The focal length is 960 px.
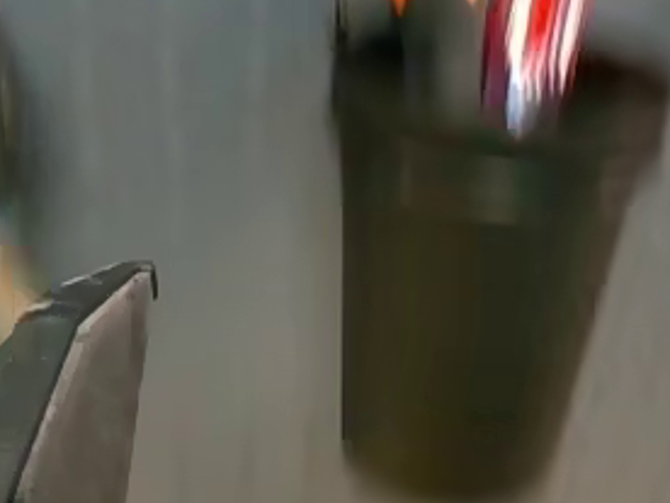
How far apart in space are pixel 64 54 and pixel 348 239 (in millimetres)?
97

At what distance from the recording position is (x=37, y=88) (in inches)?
10.47

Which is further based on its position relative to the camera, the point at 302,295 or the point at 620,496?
the point at 620,496

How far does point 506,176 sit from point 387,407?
7.5 cm

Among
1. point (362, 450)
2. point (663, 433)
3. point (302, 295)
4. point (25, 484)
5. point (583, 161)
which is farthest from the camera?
point (663, 433)

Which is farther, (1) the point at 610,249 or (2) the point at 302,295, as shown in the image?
(2) the point at 302,295

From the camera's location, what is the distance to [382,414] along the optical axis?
24.2cm

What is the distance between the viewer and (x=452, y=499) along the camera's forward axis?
9.71 inches

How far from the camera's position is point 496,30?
241 mm

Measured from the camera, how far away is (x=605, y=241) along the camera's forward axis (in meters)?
0.214

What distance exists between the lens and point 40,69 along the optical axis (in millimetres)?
263

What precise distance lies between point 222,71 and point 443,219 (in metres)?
0.103

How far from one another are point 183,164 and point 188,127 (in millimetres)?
12

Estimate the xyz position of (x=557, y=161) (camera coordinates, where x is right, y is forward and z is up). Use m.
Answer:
(0.045, 0.192, 0.018)

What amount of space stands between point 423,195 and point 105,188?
123 mm

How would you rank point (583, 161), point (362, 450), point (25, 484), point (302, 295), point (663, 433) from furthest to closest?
point (663, 433), point (302, 295), point (362, 450), point (583, 161), point (25, 484)

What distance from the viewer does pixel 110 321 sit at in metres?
0.109

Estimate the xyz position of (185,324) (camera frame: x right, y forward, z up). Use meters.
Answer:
(-0.050, 0.323, -0.024)

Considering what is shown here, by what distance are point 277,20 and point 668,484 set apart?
0.971ft

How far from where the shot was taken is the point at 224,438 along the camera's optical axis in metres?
0.356

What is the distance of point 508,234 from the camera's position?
201mm

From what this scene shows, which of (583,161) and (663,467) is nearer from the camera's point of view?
(583,161)

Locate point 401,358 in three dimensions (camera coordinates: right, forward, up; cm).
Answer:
(1.6, 22.9, -2.5)
